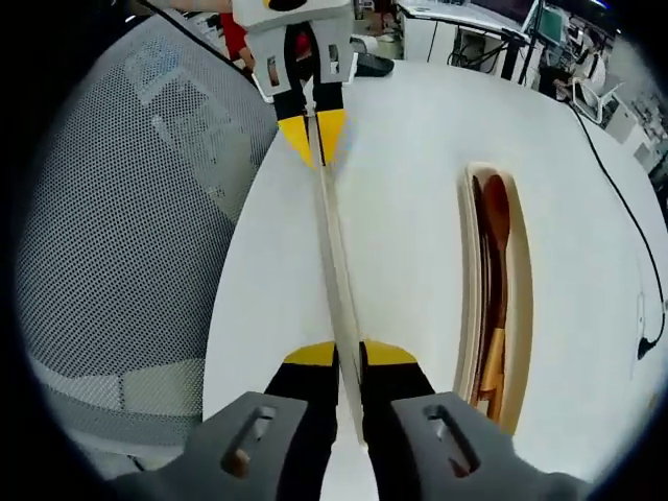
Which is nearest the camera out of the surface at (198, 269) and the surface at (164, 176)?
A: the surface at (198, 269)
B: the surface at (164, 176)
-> B: the surface at (164, 176)
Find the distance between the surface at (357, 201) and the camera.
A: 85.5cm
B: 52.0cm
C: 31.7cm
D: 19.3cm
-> D: 19.3cm
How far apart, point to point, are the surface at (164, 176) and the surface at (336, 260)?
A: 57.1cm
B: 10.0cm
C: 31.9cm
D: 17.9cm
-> D: 17.9cm
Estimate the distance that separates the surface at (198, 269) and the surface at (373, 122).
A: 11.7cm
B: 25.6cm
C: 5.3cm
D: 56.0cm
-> B: 25.6cm
